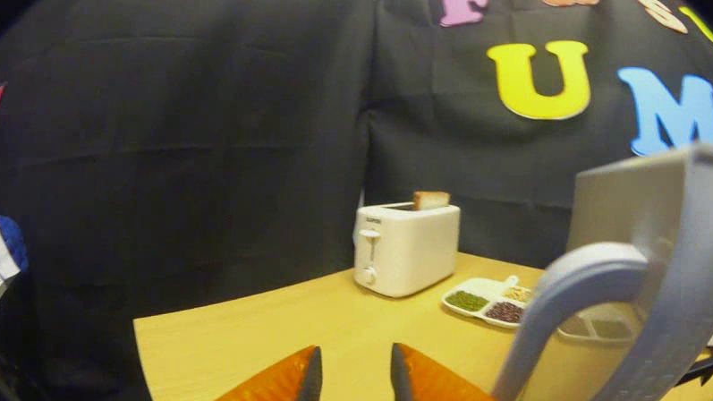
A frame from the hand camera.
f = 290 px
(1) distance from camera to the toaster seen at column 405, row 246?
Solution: About 428 mm from the camera.
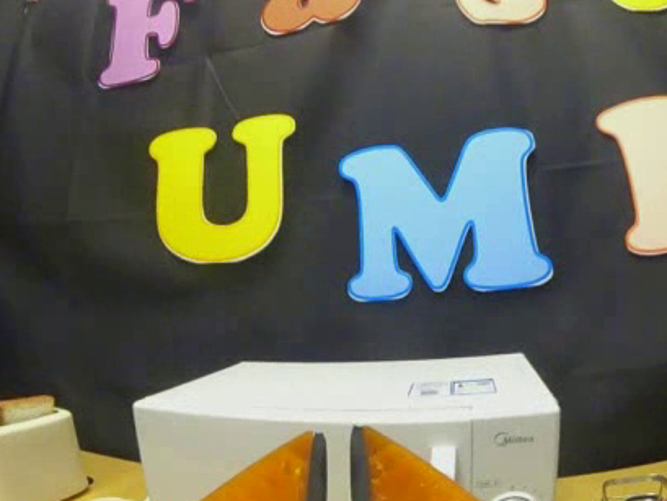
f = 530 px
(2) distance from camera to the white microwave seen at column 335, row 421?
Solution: About 393 mm from the camera.
